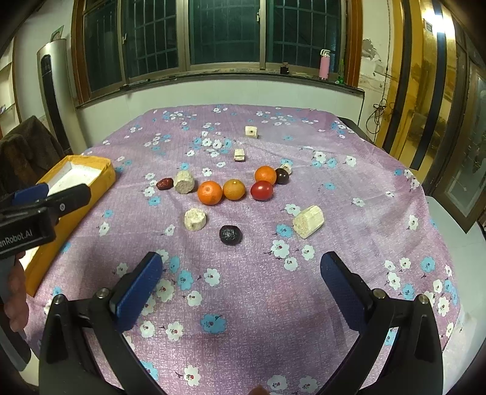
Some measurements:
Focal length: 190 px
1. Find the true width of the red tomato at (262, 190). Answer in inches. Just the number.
1.2
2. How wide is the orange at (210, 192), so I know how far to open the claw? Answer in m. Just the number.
0.034
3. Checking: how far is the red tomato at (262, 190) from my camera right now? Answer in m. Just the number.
0.253
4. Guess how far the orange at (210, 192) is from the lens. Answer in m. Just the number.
0.245
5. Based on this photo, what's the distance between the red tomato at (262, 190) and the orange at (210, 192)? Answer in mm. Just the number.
70
